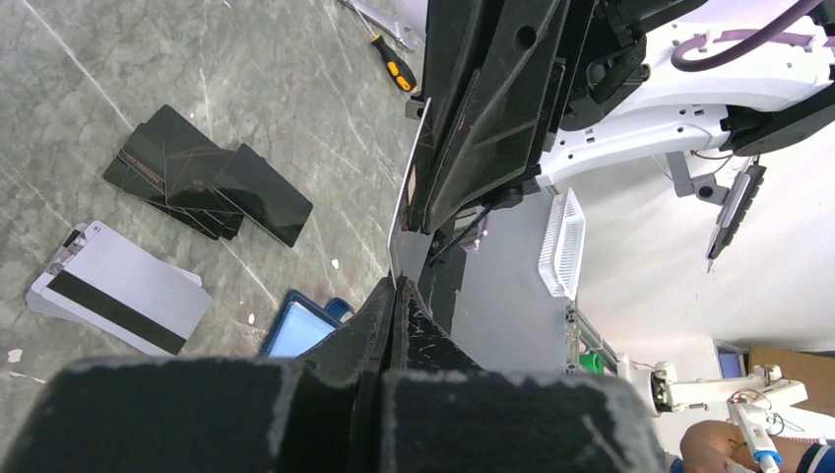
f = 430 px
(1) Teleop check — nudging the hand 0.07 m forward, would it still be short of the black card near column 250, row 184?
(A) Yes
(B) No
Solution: (A)
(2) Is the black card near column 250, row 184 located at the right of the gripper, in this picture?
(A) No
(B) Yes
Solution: (A)
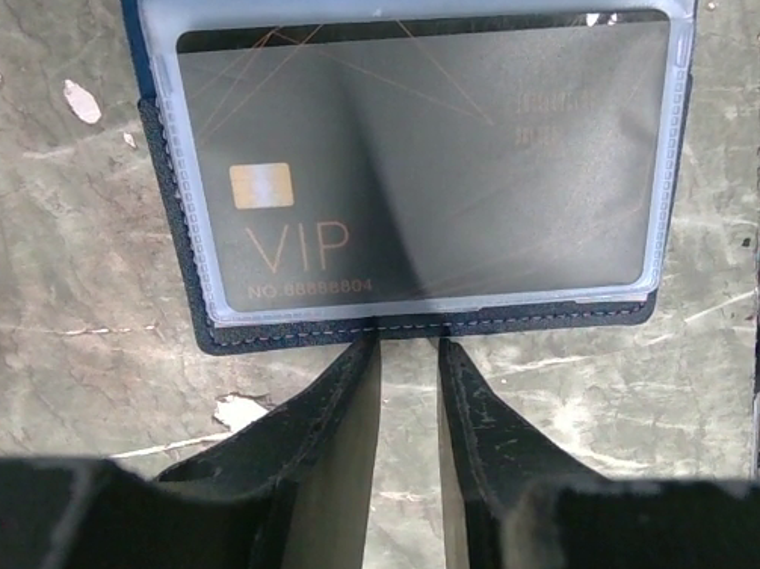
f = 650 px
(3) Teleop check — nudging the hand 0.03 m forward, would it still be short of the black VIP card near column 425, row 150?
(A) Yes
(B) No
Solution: (B)
